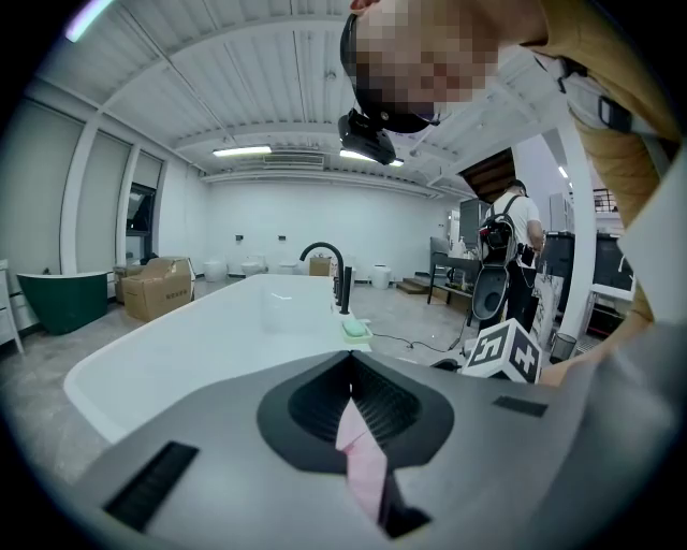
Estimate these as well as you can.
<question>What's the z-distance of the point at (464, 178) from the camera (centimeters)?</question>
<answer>approximately 271.2 centimeters</answer>
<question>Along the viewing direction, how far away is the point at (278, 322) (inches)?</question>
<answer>approximately 51.0 inches</answer>
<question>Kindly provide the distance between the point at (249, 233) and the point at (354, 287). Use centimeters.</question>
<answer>approximately 286.5 centimeters</answer>
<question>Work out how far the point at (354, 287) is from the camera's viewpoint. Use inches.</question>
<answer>approximately 145.1 inches</answer>
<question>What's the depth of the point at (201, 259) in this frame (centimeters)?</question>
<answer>approximately 321.4 centimeters</answer>
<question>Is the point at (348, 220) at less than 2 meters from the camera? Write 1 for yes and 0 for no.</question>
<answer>0</answer>
